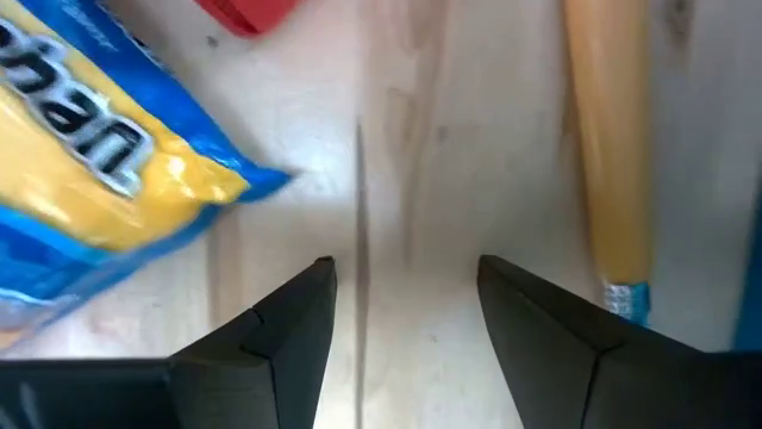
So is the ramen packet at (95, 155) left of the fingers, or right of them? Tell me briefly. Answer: The lateral correction needed for the ramen packet at (95, 155) is to the left.
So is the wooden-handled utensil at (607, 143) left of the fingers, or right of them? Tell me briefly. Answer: The lateral correction needed for the wooden-handled utensil at (607, 143) is to the right.
